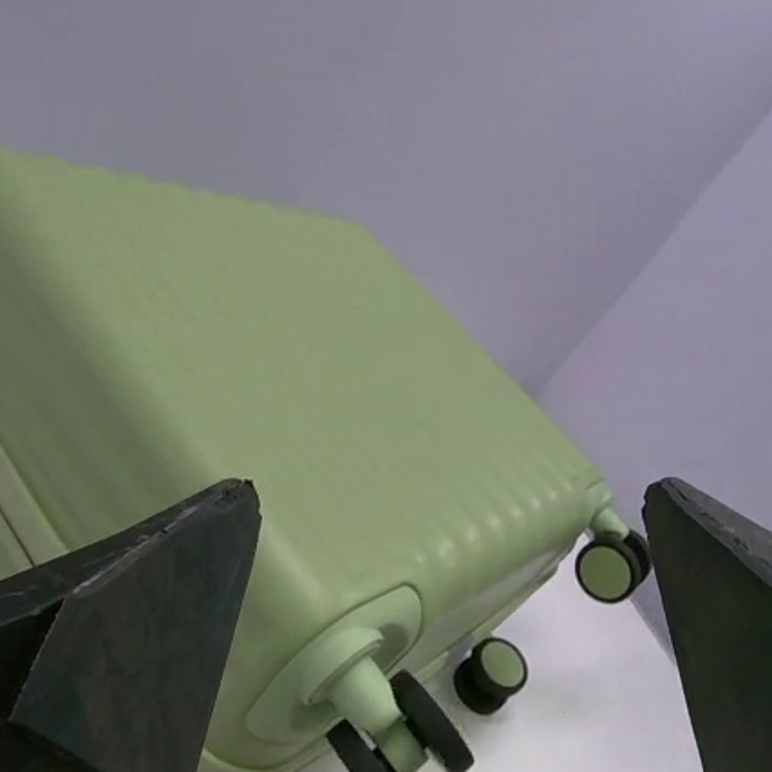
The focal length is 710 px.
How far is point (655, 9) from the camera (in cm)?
82.8
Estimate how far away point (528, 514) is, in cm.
47.7
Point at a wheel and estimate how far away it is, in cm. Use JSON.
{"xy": [496, 669], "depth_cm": 64.8}
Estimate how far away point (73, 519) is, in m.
0.367
